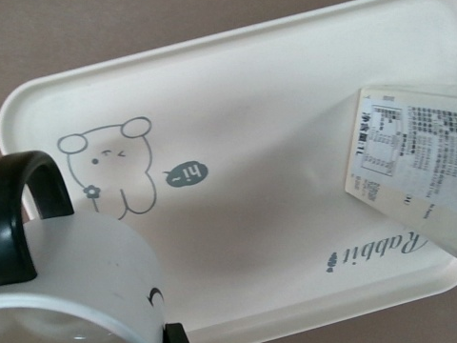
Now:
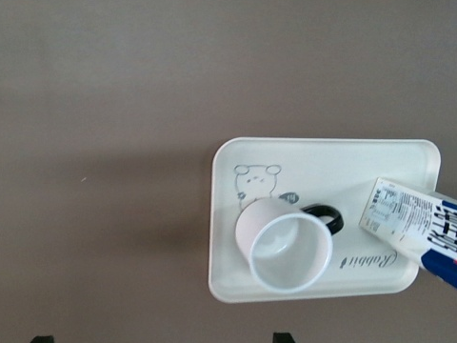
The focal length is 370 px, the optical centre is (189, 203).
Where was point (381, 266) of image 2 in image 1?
[406, 250]
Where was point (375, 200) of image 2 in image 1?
[363, 136]
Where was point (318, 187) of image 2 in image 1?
[240, 138]
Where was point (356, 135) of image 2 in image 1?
[290, 12]
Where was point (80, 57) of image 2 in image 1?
out of view
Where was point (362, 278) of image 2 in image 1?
[375, 280]
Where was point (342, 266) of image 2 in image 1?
[331, 268]
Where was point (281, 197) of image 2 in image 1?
[170, 178]
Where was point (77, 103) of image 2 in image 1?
out of view
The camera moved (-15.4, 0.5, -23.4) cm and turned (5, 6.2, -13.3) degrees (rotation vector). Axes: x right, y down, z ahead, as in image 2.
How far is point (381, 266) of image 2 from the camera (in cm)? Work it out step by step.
In image 1: (406, 250)
Lens distortion: small
Corrected for the turn = (406, 250) rotated by (-5, -6.2, 13.3) degrees = (340, 322)
Shift in y = 322 - 266 = 56 px
Pixels from centre = 322 - 203 = 119 px
Depth = (focal length × move down - pixels from centre × move ahead) / shift = (370 × 0.5 - 119 × (-23.4)) / 56 = (185 - (-2784.6)) / 56 = 2969.6 / 56 = 53.0 cm
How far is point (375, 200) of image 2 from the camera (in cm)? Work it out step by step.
In image 1: (363, 136)
Lens distortion: small
Corrected for the turn = (363, 136) rotated by (-5, -6.2, 13.3) degrees = (322, 206)
Shift in x = 322 - 375 = -53 px
Pixels from centre = 322 - 189 = 133 px
Depth = (focal length × move right - pixels from centre × move ahead) / shift = (370 × (-15.4) - 133 × (-23.4)) / (-53) = (-5698 - (-3112.2)) / (-53) = -2585.8 / (-53) = 48.8 cm
